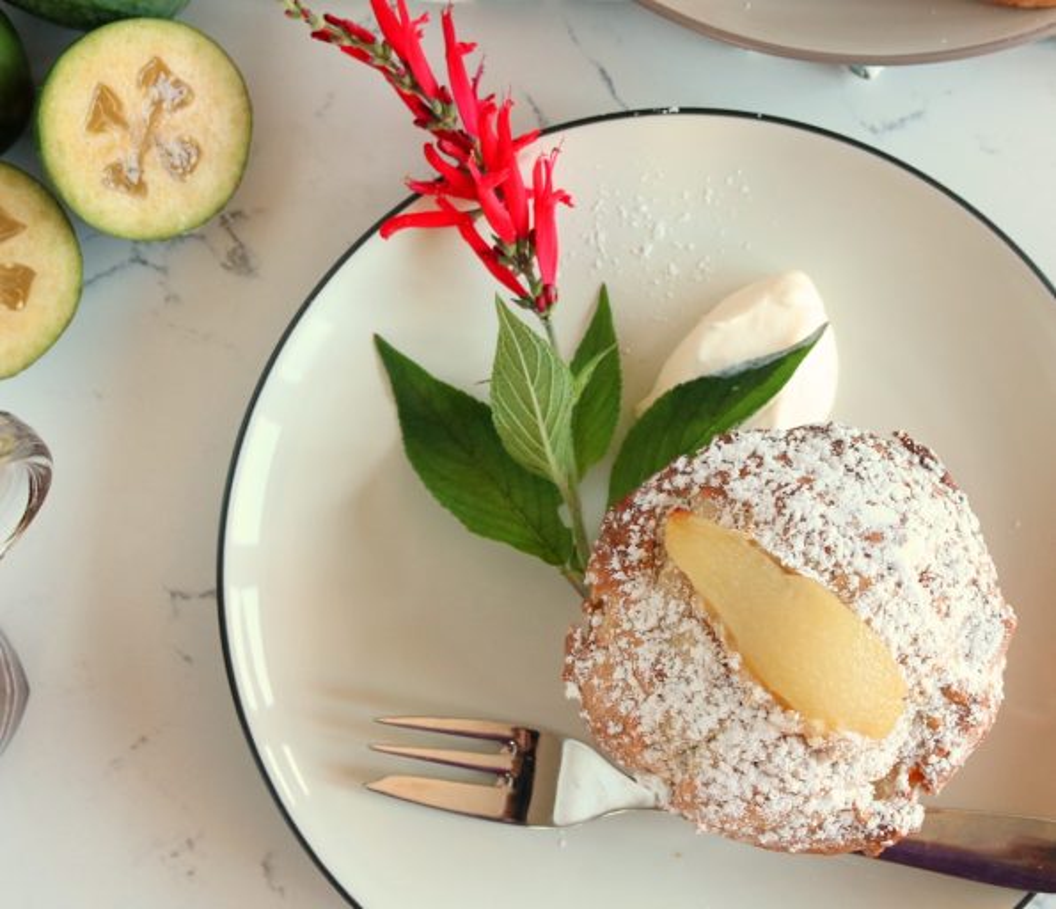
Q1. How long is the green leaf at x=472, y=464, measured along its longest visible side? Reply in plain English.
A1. The real-world length of the green leaf at x=472, y=464 comes to approximately 2.4 inches.

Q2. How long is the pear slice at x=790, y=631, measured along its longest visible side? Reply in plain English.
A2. The real-world length of the pear slice at x=790, y=631 comes to approximately 2.1 inches.

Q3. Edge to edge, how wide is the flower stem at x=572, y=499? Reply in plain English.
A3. A gripper closing on the flower stem at x=572, y=499 needs an opening of about 0.1 inches.

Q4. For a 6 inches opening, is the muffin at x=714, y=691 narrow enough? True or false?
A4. True.

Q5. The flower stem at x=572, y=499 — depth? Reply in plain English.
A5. The estimated depth of the flower stem at x=572, y=499 from the camera is 16.2 inches.

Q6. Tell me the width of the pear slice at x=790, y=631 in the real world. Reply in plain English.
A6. The width of the pear slice at x=790, y=631 is 0.8 inches.

